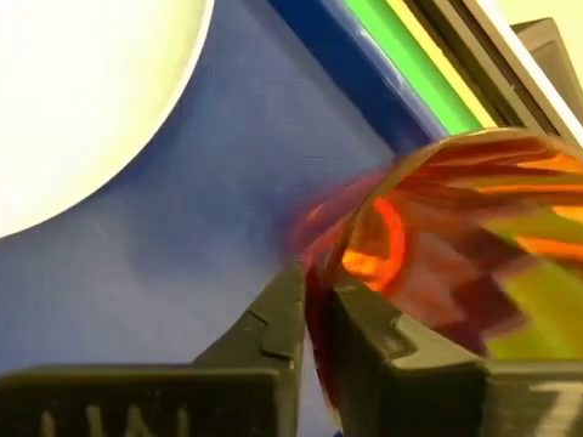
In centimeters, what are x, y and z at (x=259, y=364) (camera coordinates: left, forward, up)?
(0.5, 5.6, -2.1)

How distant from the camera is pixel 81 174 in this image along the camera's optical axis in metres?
0.18

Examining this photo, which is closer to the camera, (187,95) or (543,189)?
(543,189)

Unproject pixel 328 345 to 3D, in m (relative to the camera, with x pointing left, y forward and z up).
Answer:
(-0.008, 0.091, -0.029)

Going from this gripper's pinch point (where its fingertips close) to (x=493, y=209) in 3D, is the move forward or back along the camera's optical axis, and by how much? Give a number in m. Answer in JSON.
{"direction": "forward", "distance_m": 0.026}

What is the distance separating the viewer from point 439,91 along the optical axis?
21.2cm

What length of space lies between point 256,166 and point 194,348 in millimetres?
100

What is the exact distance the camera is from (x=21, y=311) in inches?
7.55

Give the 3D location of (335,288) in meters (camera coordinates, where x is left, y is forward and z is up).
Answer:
(-0.010, 0.087, -0.015)

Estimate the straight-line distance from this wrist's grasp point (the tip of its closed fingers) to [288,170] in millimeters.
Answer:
108

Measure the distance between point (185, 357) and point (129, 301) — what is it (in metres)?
0.04

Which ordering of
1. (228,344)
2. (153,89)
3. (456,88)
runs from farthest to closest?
(456,88) → (153,89) → (228,344)

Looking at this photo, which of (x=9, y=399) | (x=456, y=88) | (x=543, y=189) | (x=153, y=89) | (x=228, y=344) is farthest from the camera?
(x=456, y=88)

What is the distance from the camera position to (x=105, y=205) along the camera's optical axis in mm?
195

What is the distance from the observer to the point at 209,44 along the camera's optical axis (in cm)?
19.8

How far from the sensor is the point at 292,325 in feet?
0.23

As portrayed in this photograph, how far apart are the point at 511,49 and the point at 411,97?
62 millimetres

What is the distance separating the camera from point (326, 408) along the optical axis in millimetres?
216

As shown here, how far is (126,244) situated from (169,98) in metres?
0.08

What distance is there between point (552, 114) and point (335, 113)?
0.12 meters

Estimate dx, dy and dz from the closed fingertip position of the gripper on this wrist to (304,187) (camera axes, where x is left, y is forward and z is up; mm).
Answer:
(1, 101, 35)

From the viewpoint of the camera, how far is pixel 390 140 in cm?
21.4

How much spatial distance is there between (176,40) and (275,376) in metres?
0.18

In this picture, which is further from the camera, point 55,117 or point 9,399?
point 55,117

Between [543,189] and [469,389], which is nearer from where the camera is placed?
[469,389]

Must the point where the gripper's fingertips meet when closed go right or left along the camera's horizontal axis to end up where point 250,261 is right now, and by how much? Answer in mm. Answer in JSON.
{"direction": "left", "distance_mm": 30}

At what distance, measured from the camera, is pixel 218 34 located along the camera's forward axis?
19.9 cm
